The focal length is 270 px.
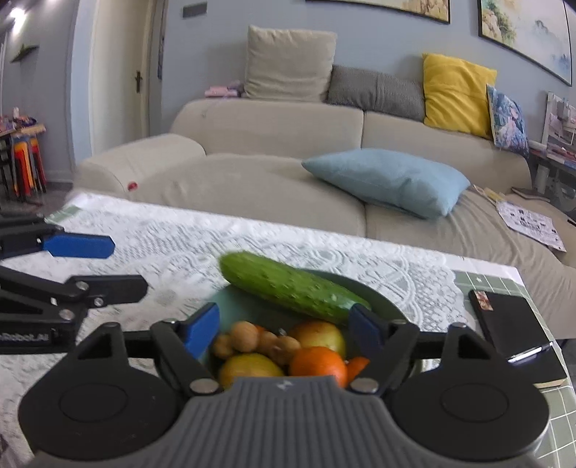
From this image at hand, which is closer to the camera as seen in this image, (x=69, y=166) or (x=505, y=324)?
(x=505, y=324)

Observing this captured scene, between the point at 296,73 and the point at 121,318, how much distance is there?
129.3 centimetres

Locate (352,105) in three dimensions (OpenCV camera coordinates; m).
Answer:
(0.310, -0.621, 1.187)

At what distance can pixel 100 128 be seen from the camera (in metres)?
2.02

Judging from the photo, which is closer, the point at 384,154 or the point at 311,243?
the point at 311,243

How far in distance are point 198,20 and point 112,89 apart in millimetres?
1426

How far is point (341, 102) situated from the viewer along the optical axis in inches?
47.14

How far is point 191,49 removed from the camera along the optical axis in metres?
1.31

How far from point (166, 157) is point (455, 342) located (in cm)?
116.2

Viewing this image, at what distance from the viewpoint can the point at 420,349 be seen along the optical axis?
79 millimetres

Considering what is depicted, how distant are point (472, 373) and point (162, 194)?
79.5 cm

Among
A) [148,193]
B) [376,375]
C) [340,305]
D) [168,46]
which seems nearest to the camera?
[376,375]

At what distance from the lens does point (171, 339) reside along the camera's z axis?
76 mm

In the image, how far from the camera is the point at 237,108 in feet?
4.11

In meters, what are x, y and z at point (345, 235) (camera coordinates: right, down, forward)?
(0.120, 0.003, 0.557)

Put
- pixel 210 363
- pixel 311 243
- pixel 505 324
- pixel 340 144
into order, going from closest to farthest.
pixel 210 363 < pixel 505 324 < pixel 311 243 < pixel 340 144

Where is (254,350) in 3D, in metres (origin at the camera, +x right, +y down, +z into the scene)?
(-0.029, 0.101, 0.221)

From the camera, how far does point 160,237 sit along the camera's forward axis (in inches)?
19.54

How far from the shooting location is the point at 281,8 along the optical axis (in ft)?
3.66

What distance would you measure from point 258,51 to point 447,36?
1030 mm

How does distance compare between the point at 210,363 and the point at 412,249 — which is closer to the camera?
the point at 210,363

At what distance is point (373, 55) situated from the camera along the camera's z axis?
3.766 feet

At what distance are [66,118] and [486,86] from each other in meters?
3.00
